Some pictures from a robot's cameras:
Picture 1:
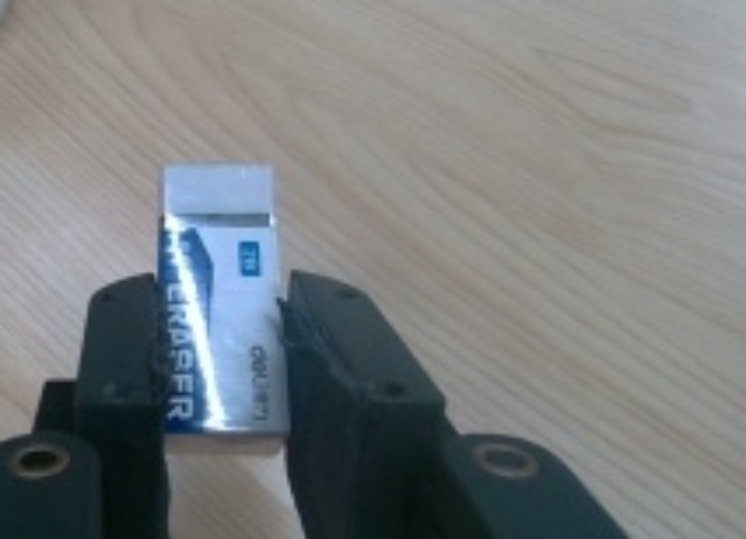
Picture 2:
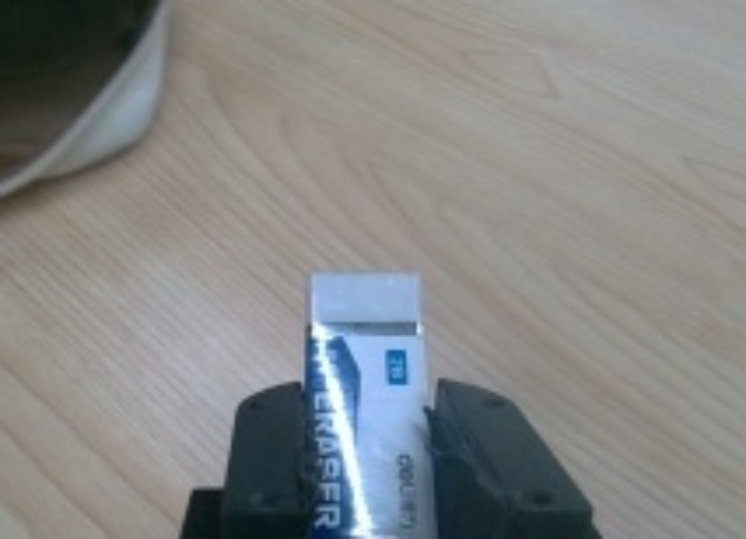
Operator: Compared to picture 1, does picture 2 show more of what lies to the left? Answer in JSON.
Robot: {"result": "yes"}
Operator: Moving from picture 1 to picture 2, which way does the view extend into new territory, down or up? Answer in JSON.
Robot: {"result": "up"}
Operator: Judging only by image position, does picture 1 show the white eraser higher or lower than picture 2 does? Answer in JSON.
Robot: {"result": "higher"}
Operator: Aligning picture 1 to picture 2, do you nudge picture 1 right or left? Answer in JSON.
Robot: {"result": "right"}
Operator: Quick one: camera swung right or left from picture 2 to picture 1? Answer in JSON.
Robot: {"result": "right"}
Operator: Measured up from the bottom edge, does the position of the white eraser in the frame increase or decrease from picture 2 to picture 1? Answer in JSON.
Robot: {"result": "increase"}
